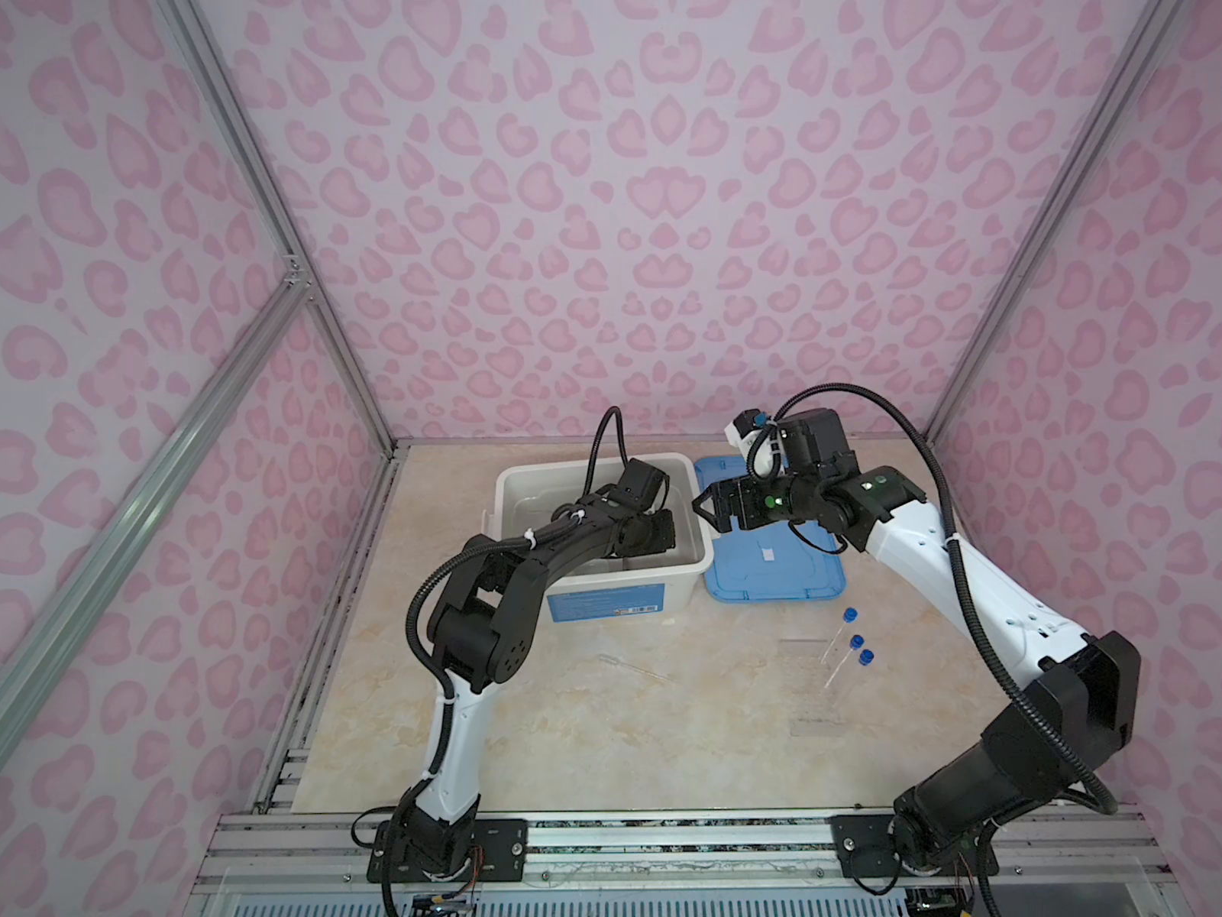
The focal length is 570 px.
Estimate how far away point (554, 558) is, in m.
0.62
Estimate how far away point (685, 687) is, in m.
0.89
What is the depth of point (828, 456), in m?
0.61
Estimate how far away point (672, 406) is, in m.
1.21
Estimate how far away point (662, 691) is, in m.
0.89
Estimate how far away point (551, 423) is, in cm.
124.1
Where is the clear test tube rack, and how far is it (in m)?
(838, 666), 0.832 m
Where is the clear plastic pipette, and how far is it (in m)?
(605, 657), 0.924 m
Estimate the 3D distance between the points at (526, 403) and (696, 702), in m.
0.68
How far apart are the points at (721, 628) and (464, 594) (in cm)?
51.0
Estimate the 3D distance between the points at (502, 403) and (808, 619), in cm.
73.4
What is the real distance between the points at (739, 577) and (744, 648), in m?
0.13
